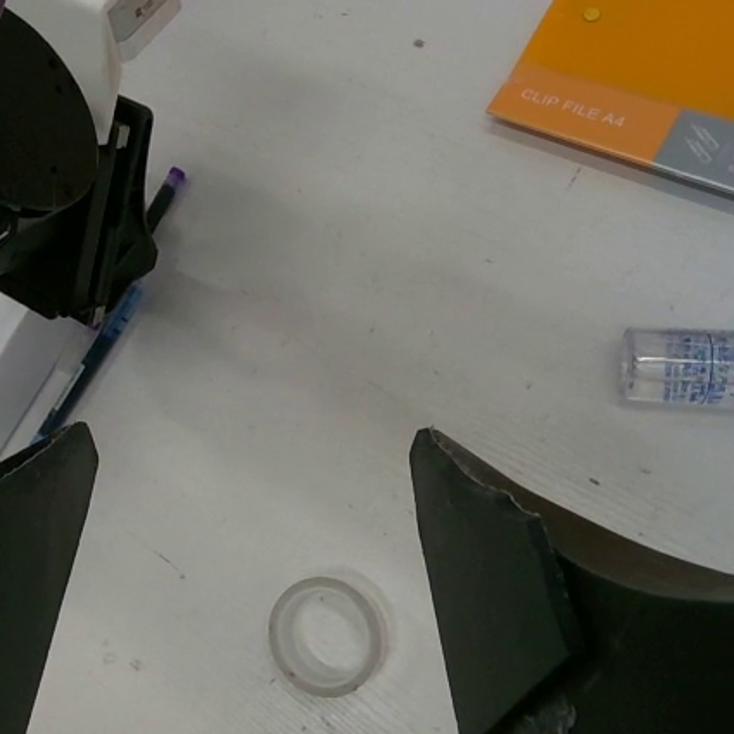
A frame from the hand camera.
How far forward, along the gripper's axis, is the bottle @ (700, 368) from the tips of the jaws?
95 millimetres
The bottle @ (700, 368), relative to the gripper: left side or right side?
Right
